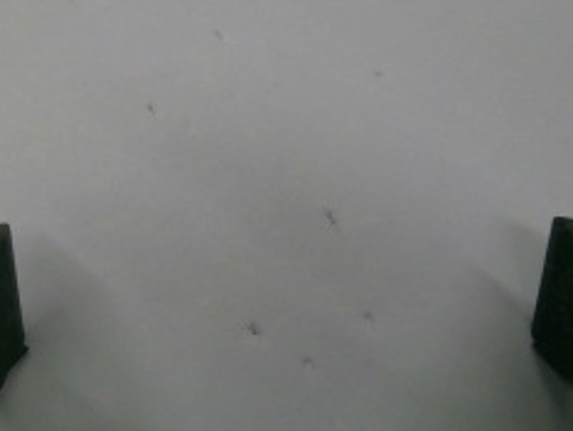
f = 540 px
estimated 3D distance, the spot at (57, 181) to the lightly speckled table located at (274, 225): 4.5 centimetres
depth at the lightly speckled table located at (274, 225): 10.5 centimetres
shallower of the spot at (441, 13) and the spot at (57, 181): The spot at (57, 181)
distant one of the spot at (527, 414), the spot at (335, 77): The spot at (335, 77)
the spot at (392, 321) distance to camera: 10.0 centimetres
